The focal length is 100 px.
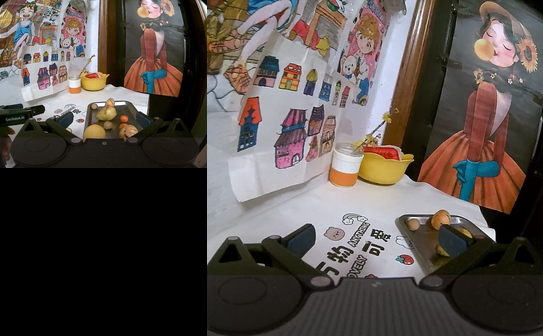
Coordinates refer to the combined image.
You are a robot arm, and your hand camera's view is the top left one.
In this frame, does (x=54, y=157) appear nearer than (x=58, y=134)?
Yes

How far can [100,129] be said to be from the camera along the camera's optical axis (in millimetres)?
228

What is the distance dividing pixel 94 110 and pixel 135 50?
0.70m

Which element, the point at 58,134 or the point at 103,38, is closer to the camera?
the point at 58,134

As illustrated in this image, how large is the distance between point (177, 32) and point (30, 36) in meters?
1.13

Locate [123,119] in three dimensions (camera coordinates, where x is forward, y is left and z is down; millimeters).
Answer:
(315, -67, 102)

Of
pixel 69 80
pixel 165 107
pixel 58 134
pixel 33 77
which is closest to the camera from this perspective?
pixel 58 134

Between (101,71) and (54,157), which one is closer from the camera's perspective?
(54,157)

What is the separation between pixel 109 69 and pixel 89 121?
23.19 inches

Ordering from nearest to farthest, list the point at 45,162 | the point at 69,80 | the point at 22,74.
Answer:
the point at 45,162 → the point at 22,74 → the point at 69,80

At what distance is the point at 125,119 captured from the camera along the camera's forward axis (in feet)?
1.03

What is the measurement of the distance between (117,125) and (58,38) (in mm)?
538

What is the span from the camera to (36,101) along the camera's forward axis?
1.317 feet

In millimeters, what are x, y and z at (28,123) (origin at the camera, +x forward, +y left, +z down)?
(63, 68, 31)

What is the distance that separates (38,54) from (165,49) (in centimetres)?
96.7

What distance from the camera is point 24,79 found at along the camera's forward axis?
32.9cm

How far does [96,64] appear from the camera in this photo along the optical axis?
0.79 metres

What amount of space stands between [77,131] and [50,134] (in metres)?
0.25

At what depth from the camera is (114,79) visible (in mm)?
975

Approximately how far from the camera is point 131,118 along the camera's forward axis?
345mm

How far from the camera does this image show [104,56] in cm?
73.8

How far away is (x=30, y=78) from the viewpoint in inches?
14.13

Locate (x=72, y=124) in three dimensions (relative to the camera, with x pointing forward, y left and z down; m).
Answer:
(0.310, 0.112, 0.126)
